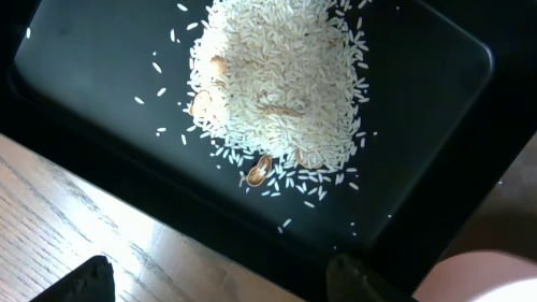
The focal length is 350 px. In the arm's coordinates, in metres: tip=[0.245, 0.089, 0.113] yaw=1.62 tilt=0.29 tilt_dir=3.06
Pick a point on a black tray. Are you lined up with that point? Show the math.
Black tray: at (463, 74)
Spot straight below the gripper: (209, 173)
Error right in the image ≈ 0.151 m
Error up in the image ≈ 0.061 m
Image right, in the arm's axes = (cos(yaw), sin(yaw)) = (cos(1.62), sin(1.62)) = (-0.049, 0.999)
Image up, in the arm's axes = (-sin(yaw), cos(yaw)) = (-0.999, -0.049)
Move = error right · image right + error up · image up = 0.151 · (-0.049, 0.999) + 0.061 · (-0.999, -0.049) = (-0.068, 0.148) m
Goal = tip + move = (0.245, 0.089) + (-0.068, 0.148) = (0.177, 0.237) m
Distance to move = √((-0.068)² + 0.148²) = 0.163 m
Lined up (within 0.02 m)? 0.163 ≥ 0.02, so no
